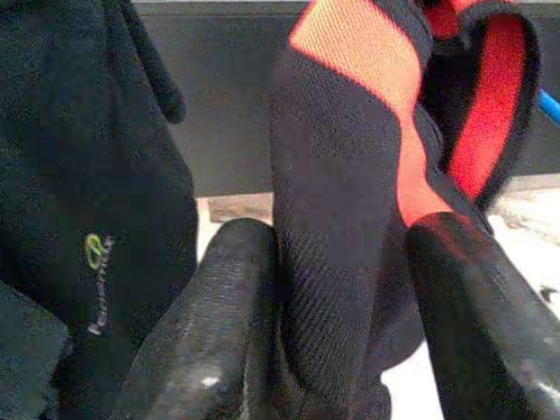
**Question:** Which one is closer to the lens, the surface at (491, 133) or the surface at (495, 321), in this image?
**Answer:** Weighing the surface at (491, 133) against the surface at (495, 321) for camera distance, the nearer is the surface at (495, 321).

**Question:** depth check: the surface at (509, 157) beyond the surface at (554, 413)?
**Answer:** Yes

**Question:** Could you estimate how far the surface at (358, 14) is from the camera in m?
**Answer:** The picture puts the surface at (358, 14) at a depth of 0.083 meters.

